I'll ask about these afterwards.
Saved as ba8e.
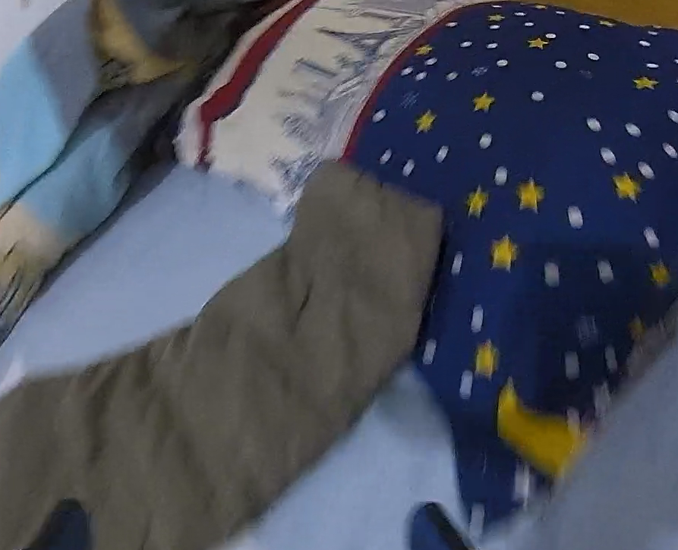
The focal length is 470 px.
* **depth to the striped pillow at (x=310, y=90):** 41cm
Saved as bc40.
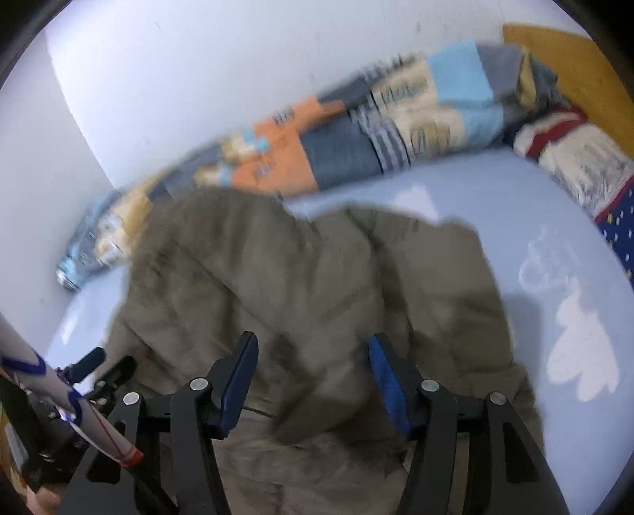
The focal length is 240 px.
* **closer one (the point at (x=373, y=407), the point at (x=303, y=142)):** the point at (x=373, y=407)
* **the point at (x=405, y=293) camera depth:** 18cm
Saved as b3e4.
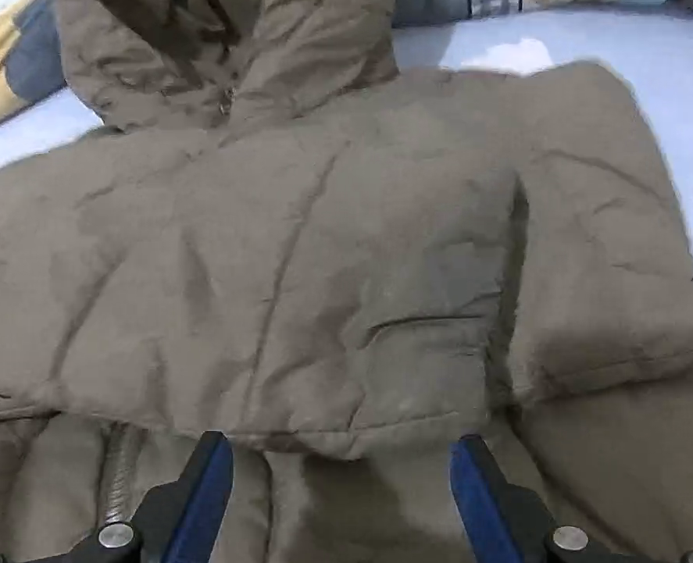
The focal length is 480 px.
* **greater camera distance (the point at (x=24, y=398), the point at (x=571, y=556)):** the point at (x=24, y=398)
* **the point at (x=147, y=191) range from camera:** 20cm
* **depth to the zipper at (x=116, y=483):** 16cm
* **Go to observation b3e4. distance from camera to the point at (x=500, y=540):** 7cm
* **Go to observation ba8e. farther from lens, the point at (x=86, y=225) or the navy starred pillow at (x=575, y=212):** the point at (x=86, y=225)
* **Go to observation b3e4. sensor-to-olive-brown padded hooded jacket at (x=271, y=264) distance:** 16cm
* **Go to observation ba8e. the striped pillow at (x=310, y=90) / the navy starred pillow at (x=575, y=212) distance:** 27cm
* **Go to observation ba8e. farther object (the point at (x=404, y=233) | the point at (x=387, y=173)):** the point at (x=387, y=173)
